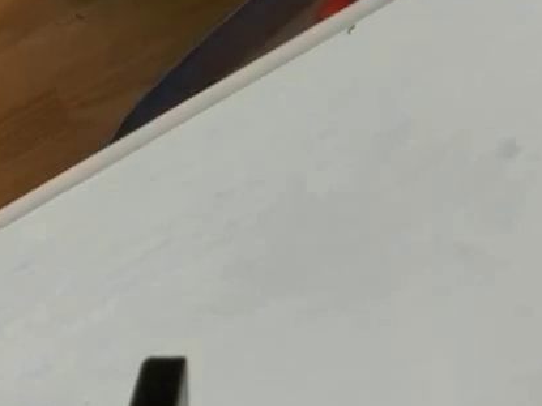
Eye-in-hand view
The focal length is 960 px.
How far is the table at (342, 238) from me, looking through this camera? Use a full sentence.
From the lens, the table at (342, 238) is about 33.8 centimeters away.
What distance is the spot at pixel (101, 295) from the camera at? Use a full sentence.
Along the camera's viewing axis, the spot at pixel (101, 295) is 34.3 centimeters out.
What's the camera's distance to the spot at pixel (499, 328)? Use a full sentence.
From the lens, the spot at pixel (499, 328) is about 33.7 centimeters away.
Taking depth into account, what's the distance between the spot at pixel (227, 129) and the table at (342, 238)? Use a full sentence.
The actual distance between the spot at pixel (227, 129) and the table at (342, 238) is close to 5.6 centimeters.
